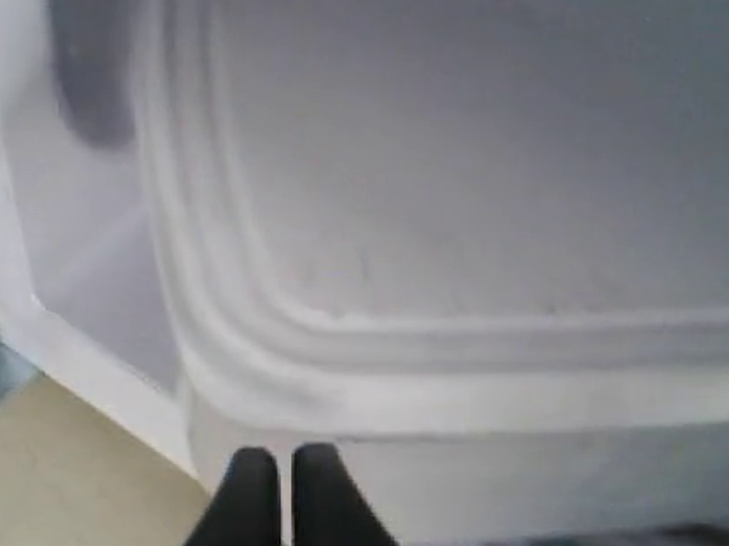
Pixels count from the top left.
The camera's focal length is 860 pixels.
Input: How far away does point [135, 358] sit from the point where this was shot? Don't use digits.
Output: twenty centimetres
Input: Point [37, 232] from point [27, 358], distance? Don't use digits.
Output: five centimetres
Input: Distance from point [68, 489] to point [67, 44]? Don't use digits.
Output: twelve centimetres
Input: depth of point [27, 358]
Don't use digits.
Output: twenty-three centimetres
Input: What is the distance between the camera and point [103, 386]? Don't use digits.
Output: twenty-one centimetres
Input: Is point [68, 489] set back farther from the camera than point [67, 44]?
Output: yes
